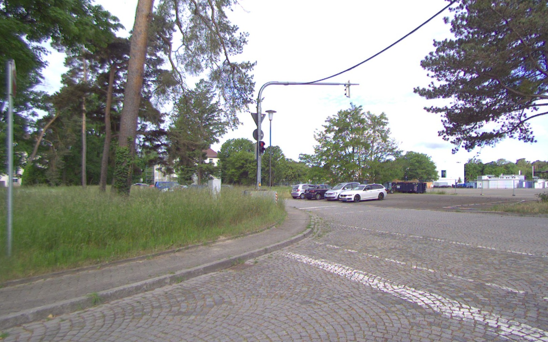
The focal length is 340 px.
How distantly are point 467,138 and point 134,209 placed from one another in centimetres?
2545

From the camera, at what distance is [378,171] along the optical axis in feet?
138

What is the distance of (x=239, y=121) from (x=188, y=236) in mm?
6675

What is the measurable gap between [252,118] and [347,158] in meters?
24.3

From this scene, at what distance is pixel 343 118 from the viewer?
39617mm

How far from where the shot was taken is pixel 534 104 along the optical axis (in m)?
25.9

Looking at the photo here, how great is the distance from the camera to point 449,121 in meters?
23.8

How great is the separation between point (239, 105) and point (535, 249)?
10577 millimetres

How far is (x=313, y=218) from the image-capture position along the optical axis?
45.5 feet

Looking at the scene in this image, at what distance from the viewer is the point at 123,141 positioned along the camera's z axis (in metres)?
11.8

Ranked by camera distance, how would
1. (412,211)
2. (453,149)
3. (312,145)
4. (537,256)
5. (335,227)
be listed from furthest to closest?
1. (312,145)
2. (453,149)
3. (412,211)
4. (335,227)
5. (537,256)

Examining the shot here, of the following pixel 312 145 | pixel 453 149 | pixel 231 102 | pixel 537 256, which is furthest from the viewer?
pixel 312 145

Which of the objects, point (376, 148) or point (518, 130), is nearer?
point (518, 130)

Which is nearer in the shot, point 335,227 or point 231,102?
point 335,227

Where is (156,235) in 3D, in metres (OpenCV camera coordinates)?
(-2.61, 1.38, 7.49)

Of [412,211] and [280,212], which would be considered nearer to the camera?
[280,212]

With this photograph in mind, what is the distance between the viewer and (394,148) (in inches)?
1586

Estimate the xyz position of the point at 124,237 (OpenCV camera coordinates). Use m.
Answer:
(-3.06, 1.32, 6.96)

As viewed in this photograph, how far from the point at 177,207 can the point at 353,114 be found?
32.6 meters

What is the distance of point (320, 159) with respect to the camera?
1528 inches

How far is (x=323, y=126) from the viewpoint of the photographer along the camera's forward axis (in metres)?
42.5

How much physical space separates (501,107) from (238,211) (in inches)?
894

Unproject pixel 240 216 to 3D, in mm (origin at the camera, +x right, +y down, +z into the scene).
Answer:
(-1067, 1425, 10826)
